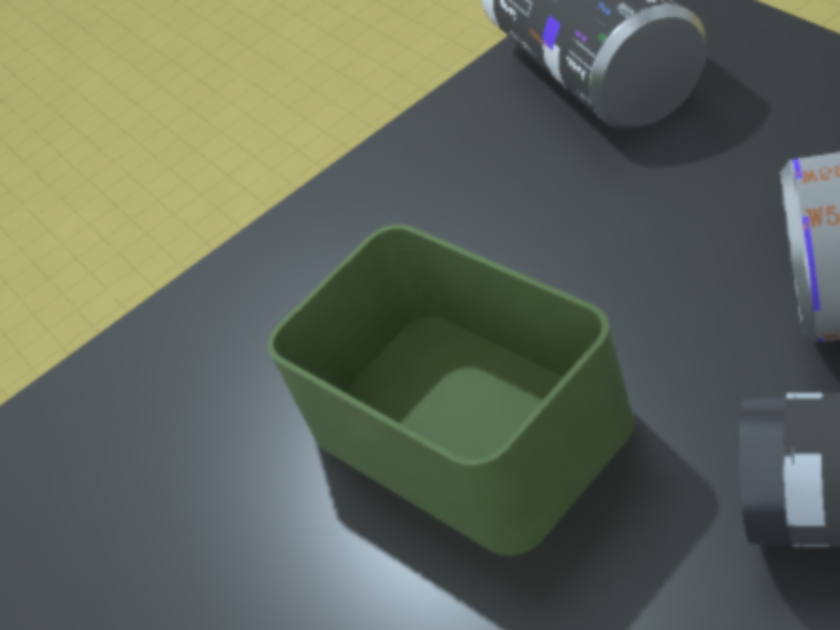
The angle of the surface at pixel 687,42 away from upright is 0 degrees.
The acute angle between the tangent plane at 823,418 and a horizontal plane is 5 degrees.
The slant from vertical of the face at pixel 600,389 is 0 degrees.
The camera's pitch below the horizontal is 44 degrees.
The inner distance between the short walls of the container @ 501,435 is 12.4 centimeters.
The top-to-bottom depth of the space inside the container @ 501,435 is 5.8 centimeters.
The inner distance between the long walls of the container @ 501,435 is 8.2 centimeters.
